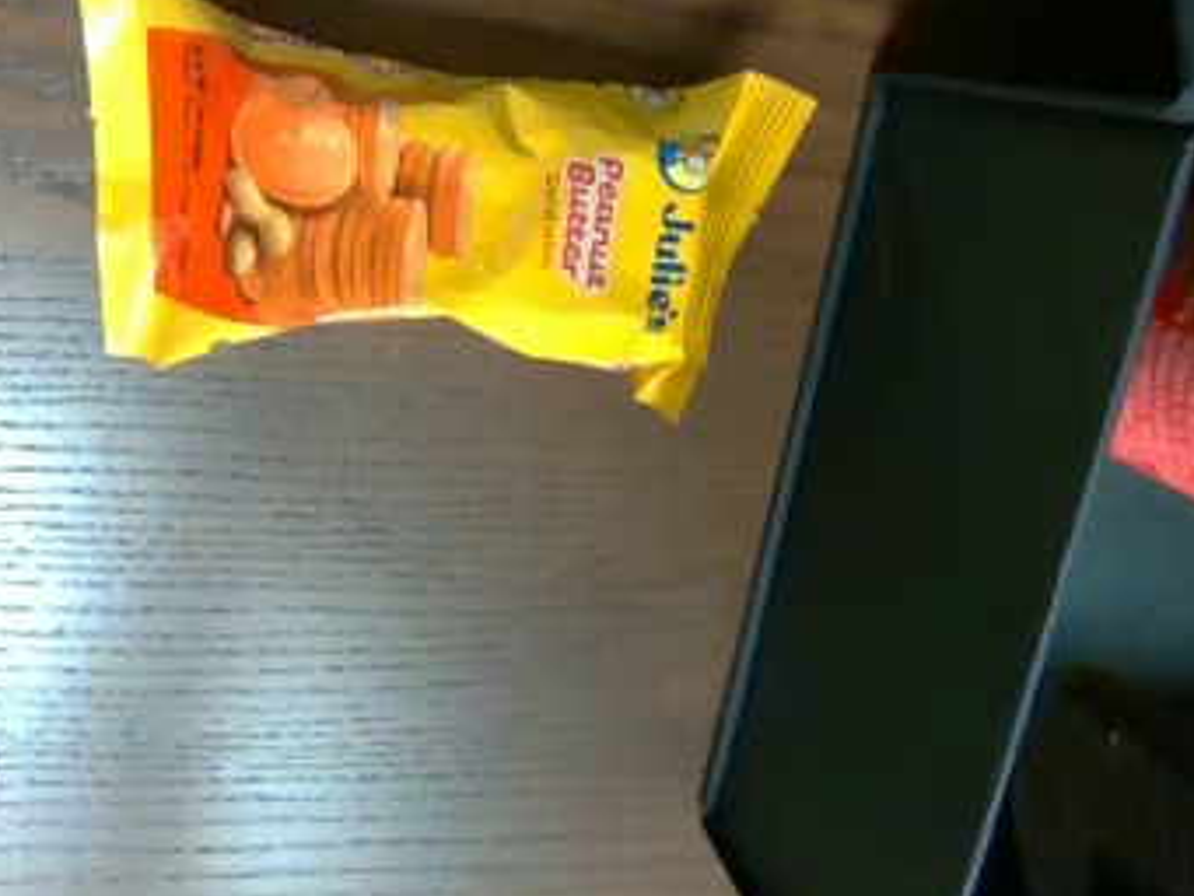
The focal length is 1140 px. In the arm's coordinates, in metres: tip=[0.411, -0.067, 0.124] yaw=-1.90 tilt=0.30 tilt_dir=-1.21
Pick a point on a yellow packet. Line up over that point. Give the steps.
Yellow packet: at (337, 187)
Going straight down, the gripper lands at: (321, 308)
Offset right in the picture ~ 0.001 m
Offset up in the picture ~ 0.029 m
Picture right, in the arm's axes = (cos(yaw), sin(yaw)) = (cos(-1.90), sin(-1.90)) = (-0.323, -0.946)
Picture up, in the arm's axes = (-sin(yaw), cos(yaw)) = (0.946, -0.323)
Move = offset right * picture right + offset up * picture up = 0.001 * (-0.323, -0.946) + 0.029 * (0.946, -0.323) = (0.027, -0.010) m
Target = tip + move = (0.411, -0.067) + (0.027, -0.010) = (0.438, -0.077) m
Length of the move = sqrt(0.027**2 + (-0.010)**2) = 0.029 m
Lined up before the move (within 0.02 m)? 0.029 >= 0.02, so no
